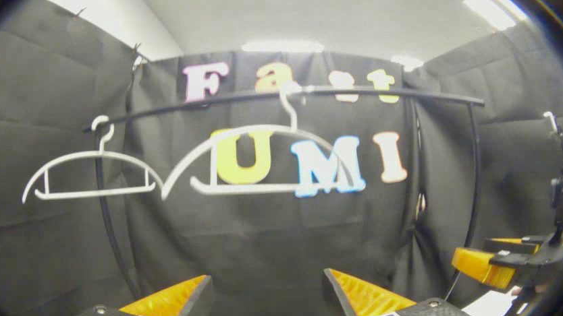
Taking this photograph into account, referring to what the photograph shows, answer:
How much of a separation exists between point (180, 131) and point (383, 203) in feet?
3.35

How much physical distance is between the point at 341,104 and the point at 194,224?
35.96 inches

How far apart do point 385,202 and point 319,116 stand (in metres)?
0.56

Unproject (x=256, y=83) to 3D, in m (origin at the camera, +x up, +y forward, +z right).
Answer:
(0.402, 0.965, -0.111)

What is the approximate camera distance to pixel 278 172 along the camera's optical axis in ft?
3.00

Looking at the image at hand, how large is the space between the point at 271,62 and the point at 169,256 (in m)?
1.16

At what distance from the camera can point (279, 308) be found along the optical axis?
79.3 cm

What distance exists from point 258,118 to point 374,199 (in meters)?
0.68

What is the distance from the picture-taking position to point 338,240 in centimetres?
88.5

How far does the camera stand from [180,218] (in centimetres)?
82.7

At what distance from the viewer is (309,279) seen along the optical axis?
0.84 m

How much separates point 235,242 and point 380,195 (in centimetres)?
71.1

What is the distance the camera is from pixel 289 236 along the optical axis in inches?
34.07

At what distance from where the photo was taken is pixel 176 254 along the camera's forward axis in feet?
2.65

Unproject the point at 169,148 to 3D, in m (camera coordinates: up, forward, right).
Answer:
(0.054, 0.876, -0.500)

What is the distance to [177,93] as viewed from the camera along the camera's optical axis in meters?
0.94

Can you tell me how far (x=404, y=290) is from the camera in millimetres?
761

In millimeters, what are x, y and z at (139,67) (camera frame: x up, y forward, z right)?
(566, 870, -740)
